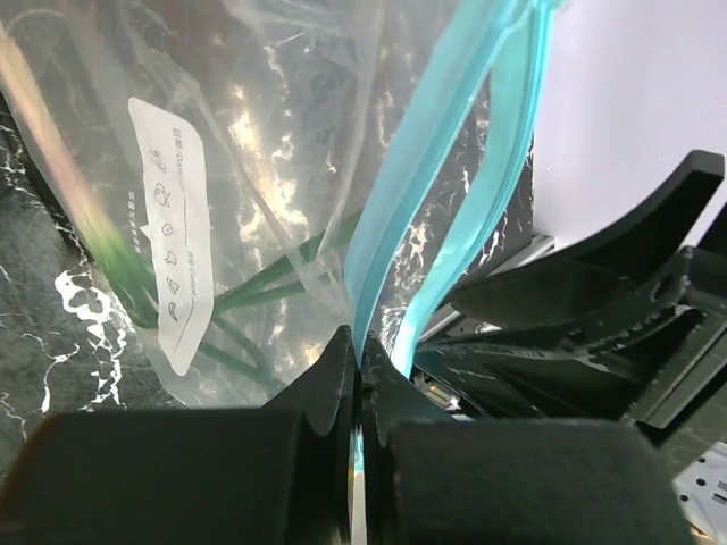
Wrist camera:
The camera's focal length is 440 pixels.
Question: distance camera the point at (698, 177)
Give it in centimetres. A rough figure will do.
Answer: Around 15 cm.

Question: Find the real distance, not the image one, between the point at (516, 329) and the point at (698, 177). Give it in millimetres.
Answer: Around 80 mm.

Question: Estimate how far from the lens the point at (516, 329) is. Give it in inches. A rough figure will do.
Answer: Around 7 in.

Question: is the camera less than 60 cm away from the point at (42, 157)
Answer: Yes.

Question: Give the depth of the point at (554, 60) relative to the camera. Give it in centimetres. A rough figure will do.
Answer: Around 61 cm.

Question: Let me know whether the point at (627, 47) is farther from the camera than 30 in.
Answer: No.

